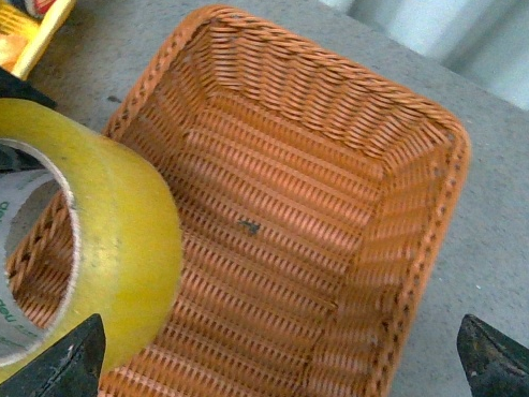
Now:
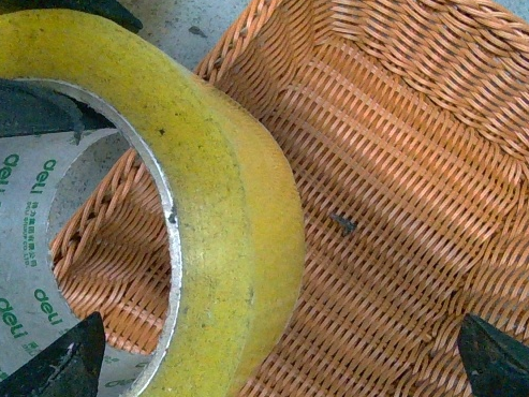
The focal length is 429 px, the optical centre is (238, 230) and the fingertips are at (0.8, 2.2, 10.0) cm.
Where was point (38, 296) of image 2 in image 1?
out of view
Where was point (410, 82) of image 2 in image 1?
[285, 113]
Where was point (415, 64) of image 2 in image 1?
[285, 100]
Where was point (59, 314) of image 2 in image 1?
[14, 316]
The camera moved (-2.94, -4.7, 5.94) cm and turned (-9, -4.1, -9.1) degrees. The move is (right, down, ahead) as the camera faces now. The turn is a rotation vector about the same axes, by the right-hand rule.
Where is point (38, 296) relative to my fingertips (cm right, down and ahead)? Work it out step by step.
Match in image 1: out of view, so can't triangulate
Depth ≈ 14.8 cm
Right of the camera = (x - centre x) × depth / focal length = (38 - 238) × 14.8 / 429 = -6.9 cm
Down from the camera = (y - centre y) × depth / focal length = (296 - 230) × 14.8 / 429 = 2.3 cm
Offset = (right, down, depth) - fingertips = (-6.9, 2.3, 14.8) - (0.8, 2.2, 10.0) = (-7.7, 0.1, 4.8) cm
Between the fingers? no
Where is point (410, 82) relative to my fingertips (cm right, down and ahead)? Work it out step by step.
Match in image 1: (285, 113)
Lens distortion: small
Without the rotation = (285, 113) rotated by (9, 4.1, 9.1) degrees = (345, 47)
Parallax in x = 345 - 410 = -65 px
Pixels from centre = 345 - 238 = 107 px
Depth = (focal length × move right - pixels from centre × move ahead) / parallax = (429 × (-2.94) - 107 × 5.94) / (-65) = (-1261.26 - 635.58) / (-65) = -1896.84 / (-65) = 29.2 cm
Right of the camera ≈ 11.8 cm
Down from the camera ≈ -10.2 cm
Offset = (right, down, depth) - fingertips = (11.8, -10.2, 29.2) - (0.8, 2.2, 10.0) = (11.0, -12.4, 19.2) cm
Between the fingers? no
